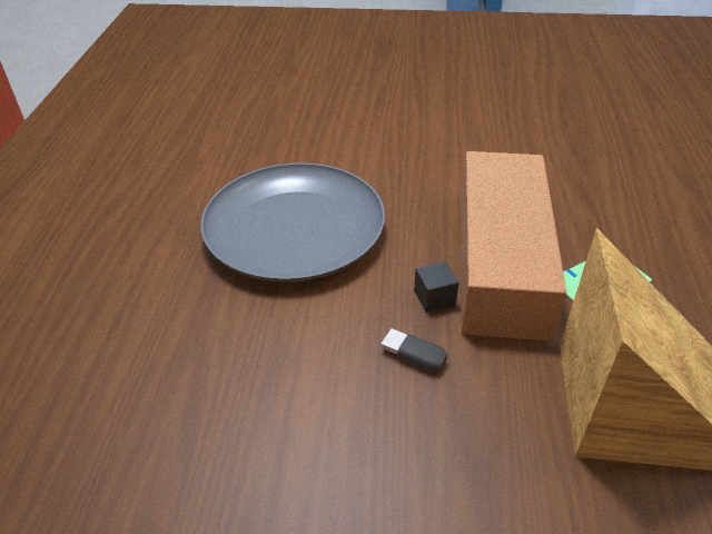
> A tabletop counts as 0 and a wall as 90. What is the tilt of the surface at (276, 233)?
around 0°
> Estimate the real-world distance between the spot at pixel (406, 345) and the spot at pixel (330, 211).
around 21.5 cm
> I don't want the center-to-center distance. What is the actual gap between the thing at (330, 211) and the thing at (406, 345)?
around 8.4 cm
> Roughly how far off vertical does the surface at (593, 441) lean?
around 0°
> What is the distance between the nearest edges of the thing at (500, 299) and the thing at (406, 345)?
around 3.2 cm
